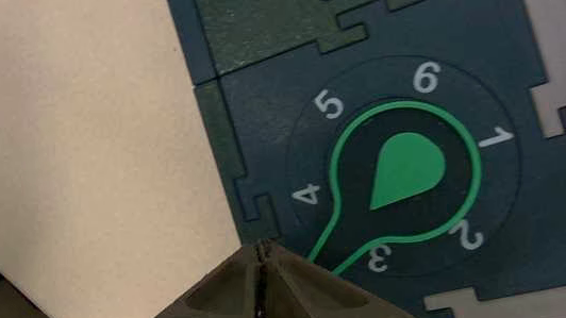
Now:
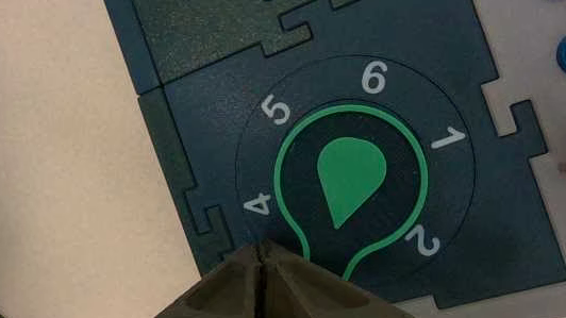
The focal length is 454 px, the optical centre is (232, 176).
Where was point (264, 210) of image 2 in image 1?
[312, 200]
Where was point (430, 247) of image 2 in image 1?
[473, 241]
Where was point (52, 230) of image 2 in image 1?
[84, 217]
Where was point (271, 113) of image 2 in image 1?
[324, 107]
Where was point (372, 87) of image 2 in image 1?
[424, 87]
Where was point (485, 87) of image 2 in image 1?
[534, 90]
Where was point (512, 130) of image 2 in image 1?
[559, 132]
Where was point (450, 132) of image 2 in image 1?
[497, 132]
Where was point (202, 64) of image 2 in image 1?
[259, 58]
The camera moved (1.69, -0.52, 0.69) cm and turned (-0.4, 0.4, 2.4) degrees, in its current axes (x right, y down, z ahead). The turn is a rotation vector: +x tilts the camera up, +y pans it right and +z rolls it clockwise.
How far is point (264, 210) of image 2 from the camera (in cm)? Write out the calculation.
In image 1: (312, 200)
Lens distortion: small
Without the rotation = (312, 200) rotated by (0.4, -0.4, -2.4) degrees = (310, 193)
Parallax in x = 310 - 264 = 46 px
Pixels from centre = 310 - 232 = 78 px
Depth = (focal length * move right - pixels from centre * move ahead) / parallax = (454 * 1.69 - 78 * 0.69) / 46 = (767.26 - 53.82) / 46 = 713.44 / 46 = 15.5 cm
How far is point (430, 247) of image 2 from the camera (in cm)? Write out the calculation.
In image 1: (473, 241)
Lens distortion: small
Without the rotation = (473, 241) rotated by (0.4, -0.4, -2.4) degrees = (471, 228)
Parallax in x = 471 - 430 = 41 px
Pixels from centre = 471 - 232 = 239 px
Depth = (focal length * move right - pixels from centre * move ahead) / parallax = (454 * 1.69 - 239 * 0.69) / 41 = (767.26 - 164.91) / 41 = 602.35 / 41 = 14.7 cm
